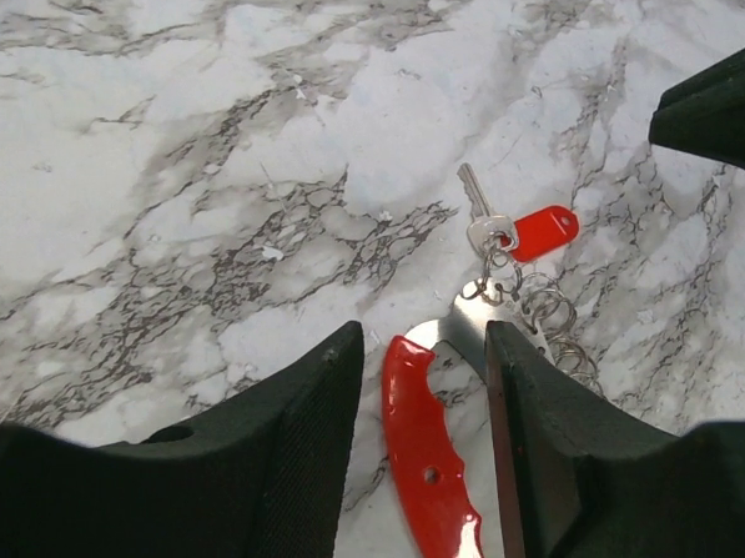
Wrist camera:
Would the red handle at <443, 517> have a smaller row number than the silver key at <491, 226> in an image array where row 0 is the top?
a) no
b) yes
a
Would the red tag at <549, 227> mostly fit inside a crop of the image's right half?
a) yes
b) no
a
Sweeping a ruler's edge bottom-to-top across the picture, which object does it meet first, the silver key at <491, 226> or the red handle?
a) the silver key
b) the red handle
b
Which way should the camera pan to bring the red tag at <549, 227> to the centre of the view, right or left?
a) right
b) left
a
